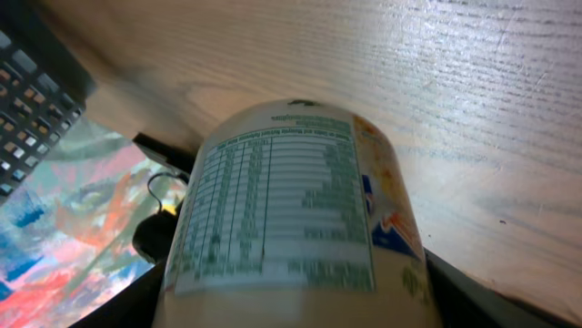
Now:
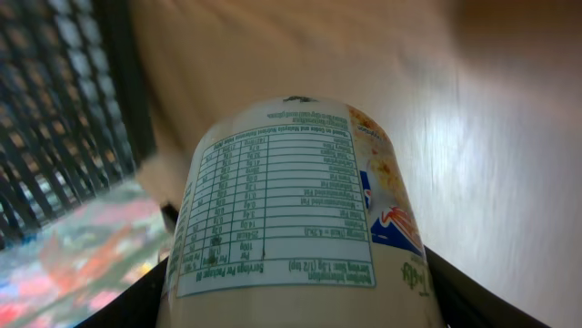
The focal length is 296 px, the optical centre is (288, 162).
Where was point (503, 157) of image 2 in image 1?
out of view
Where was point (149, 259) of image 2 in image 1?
[164, 198]
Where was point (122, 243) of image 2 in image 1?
[130, 192]
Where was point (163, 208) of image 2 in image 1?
[136, 139]
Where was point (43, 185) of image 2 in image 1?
out of view
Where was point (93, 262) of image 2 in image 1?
[112, 216]
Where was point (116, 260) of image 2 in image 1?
[133, 207]
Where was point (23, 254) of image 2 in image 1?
[38, 228]
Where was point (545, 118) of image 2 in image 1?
out of view
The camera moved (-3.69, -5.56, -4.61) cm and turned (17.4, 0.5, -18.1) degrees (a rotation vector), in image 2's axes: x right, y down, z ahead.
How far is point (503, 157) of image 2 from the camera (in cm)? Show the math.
In image 1: out of view, so can't triangulate
Estimated depth ≈ 14.7 cm
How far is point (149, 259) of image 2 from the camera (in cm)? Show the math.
In image 1: (164, 198)
Lens distortion: small
Corrected for the turn = (164, 198) rotated by (-17.4, -0.5, 18.1) degrees = (133, 249)
Disparity in x = 133 − 149 = -16 px
Pixels from centre = 133 − 288 = -155 px
Depth = (focal length × move right − pixels from centre × move ahead) / disparity = (296 × (-3.69) − (-155) × (-4.61)) / (-16) = (-1092.24 − 714.55) / (-16) = -1806.79 / (-16) = 112.9 cm
